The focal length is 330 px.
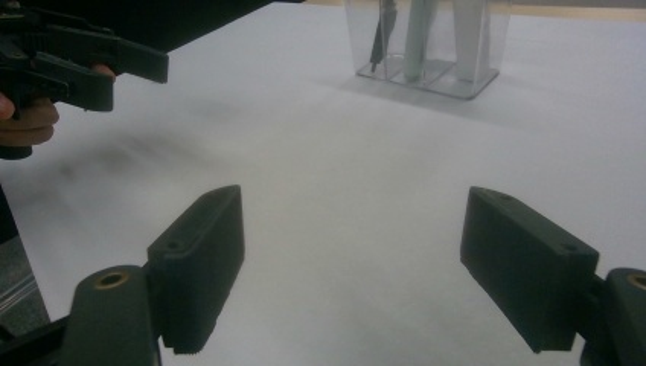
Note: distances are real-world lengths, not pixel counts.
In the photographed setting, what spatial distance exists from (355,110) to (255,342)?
20.6 cm

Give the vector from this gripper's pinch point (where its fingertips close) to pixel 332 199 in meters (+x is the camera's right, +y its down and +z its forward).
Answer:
(-0.002, 0.004, 0.108)

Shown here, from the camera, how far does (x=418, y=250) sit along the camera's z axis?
0.588 feet

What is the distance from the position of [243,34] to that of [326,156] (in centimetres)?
36.4

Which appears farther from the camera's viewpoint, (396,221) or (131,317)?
(396,221)

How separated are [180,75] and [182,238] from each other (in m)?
0.43

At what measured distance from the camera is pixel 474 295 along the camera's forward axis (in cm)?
15.6

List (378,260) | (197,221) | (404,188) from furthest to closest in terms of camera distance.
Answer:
(404,188), (378,260), (197,221)

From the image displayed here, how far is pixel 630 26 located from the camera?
1.030 feet

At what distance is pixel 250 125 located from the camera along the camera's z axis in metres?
0.31

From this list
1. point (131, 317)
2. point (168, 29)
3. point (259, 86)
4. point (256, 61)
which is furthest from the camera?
point (168, 29)

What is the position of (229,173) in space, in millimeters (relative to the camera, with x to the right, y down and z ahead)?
(-74, -8, 263)

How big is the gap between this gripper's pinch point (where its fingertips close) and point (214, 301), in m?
0.06

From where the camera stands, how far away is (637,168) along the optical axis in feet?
0.63

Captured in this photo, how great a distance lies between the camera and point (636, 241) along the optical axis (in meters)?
0.16

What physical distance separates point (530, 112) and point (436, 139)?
7.6 centimetres

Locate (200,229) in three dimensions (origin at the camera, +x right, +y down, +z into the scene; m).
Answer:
(-0.026, 0.010, 0.072)

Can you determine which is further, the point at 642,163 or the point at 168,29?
the point at 168,29

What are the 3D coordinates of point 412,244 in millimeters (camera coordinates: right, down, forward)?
(49, 34, 183)

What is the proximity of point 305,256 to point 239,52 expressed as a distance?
1.207 feet

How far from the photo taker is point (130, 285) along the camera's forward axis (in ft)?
0.20

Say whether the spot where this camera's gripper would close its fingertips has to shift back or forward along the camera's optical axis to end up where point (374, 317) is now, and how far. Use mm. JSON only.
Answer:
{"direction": "forward", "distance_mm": 45}

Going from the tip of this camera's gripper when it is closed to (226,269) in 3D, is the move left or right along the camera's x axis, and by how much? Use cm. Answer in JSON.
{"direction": "left", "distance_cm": 3.2}

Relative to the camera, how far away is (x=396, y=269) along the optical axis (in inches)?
6.83

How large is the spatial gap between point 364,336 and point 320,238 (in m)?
0.06

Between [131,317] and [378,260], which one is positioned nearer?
[131,317]

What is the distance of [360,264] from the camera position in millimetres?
180
